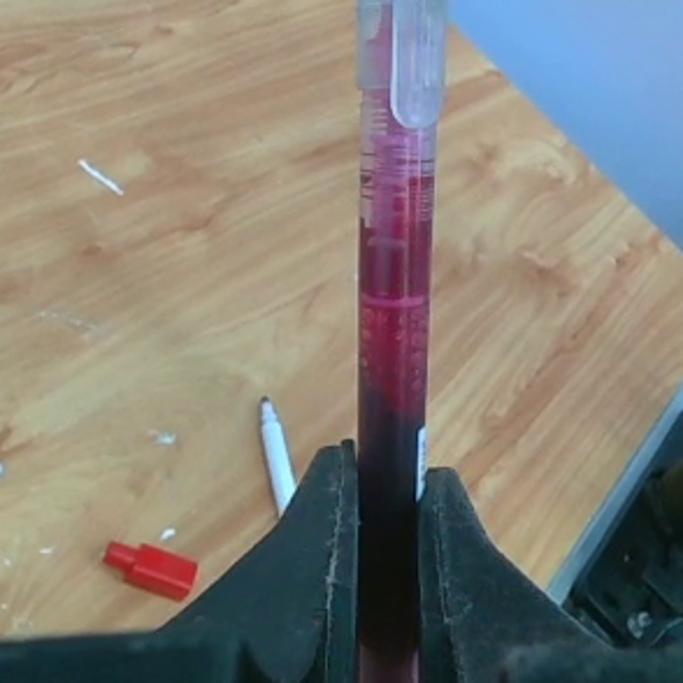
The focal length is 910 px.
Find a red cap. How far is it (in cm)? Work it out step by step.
Location: (163, 572)
Edge pixels: (105, 553), (193, 582)
Span in the image = √((193 − 105)² + (582 − 553)²) = 93 px
Physical span ≈ 3.4 cm
Distance = focal length × physical span / span in the image = 910 × 3.4 / 93 = 33.3 cm
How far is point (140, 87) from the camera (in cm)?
49.1
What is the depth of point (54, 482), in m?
0.345
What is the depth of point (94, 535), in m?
0.341
